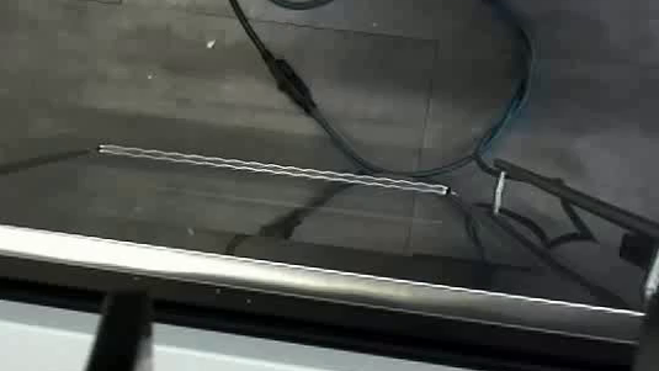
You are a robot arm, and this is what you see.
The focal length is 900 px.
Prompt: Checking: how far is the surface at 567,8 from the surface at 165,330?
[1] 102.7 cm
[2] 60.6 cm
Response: [1] 102.7 cm

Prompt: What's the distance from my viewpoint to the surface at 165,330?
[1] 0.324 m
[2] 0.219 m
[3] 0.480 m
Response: [3] 0.480 m

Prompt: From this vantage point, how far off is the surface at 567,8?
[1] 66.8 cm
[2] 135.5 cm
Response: [2] 135.5 cm

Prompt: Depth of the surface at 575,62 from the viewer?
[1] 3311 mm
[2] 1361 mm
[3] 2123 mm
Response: [2] 1361 mm

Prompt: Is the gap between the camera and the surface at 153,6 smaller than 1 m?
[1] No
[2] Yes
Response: [1] No

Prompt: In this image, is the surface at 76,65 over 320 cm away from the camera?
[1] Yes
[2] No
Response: [2] No

